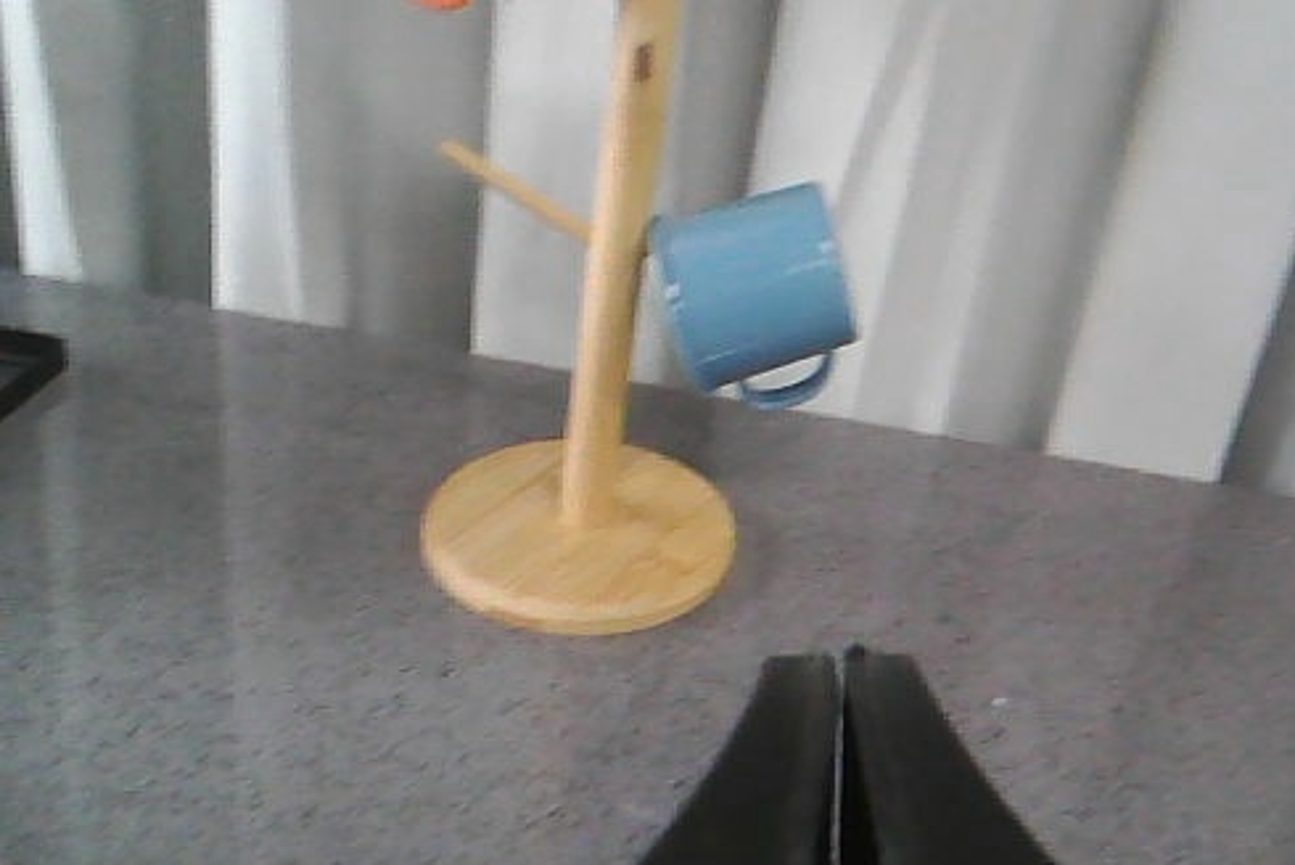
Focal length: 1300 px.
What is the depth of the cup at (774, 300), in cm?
48.9
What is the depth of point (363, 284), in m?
0.710
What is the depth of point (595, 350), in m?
0.521
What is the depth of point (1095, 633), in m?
0.577
